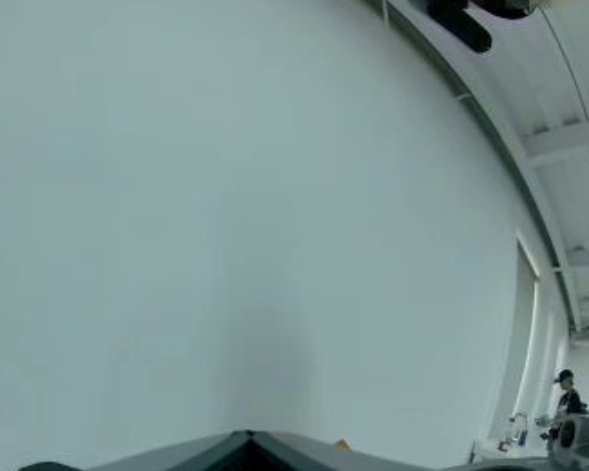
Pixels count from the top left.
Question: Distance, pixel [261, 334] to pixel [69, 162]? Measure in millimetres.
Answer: Approx. 564 millimetres.

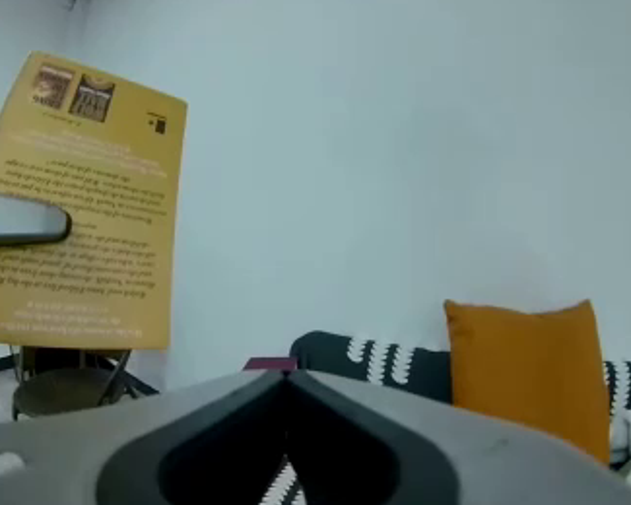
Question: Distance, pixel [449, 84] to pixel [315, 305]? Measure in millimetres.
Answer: Approx. 722 millimetres.

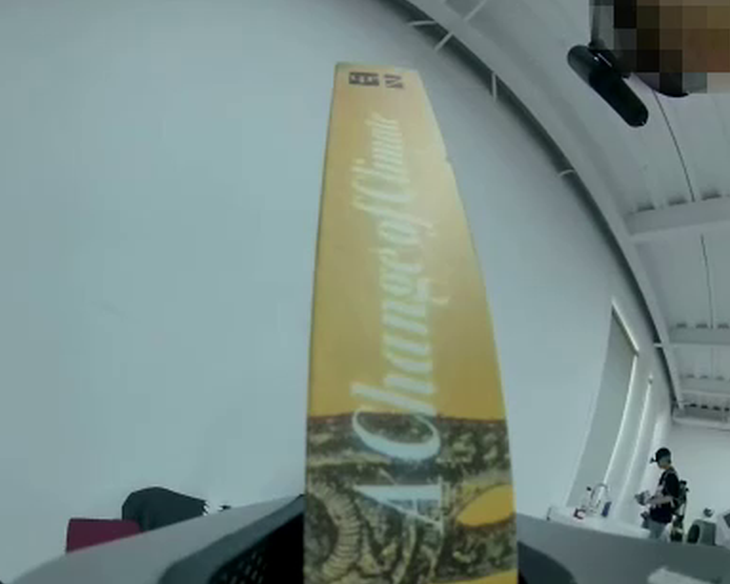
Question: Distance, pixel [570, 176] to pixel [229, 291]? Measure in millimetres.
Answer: Approx. 2039 millimetres.

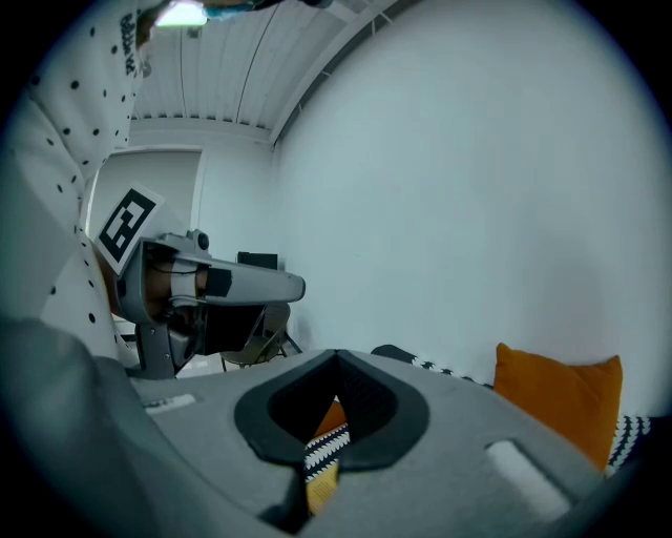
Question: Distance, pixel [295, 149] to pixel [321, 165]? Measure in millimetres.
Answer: Approx. 785 millimetres.

